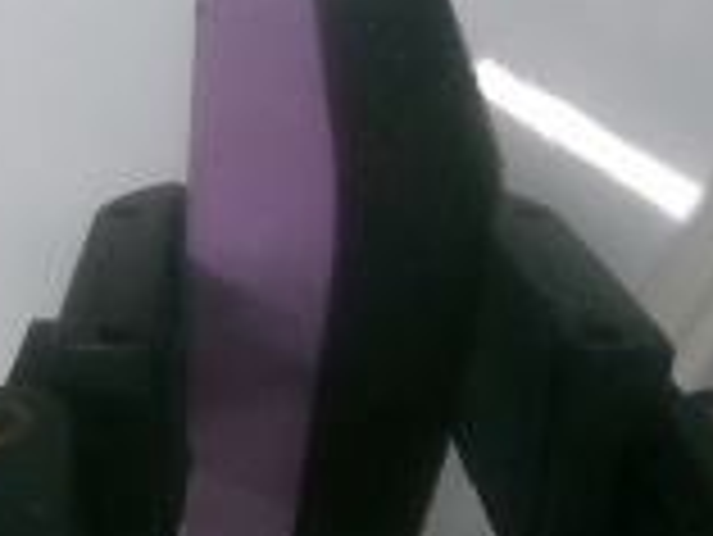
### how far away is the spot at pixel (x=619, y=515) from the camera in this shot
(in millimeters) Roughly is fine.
82 mm

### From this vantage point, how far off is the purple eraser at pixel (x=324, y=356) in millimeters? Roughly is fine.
97 mm

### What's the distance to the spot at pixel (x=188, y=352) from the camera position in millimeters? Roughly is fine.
96 mm

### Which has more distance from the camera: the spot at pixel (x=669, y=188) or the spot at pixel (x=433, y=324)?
The spot at pixel (x=669, y=188)

